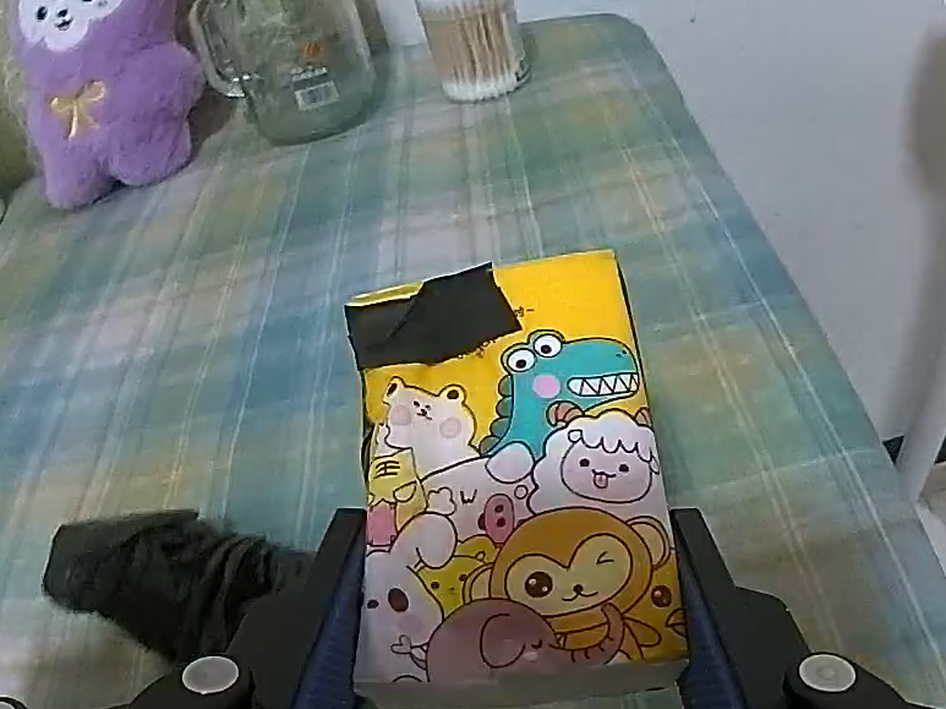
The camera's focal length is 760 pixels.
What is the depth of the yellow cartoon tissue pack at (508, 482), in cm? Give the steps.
True size ≈ 4.5 cm
Endpoints: (367, 498), (659, 466)
Size in the image = sqrt((659 - 367)^2 + (498 - 466)^2) = 294 px
Distance = focal length * true size / size in the image = 760 * 4.5 / 294 = 11.6 cm
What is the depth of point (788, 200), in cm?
64.5
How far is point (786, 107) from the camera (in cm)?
58.4
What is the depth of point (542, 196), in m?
0.338
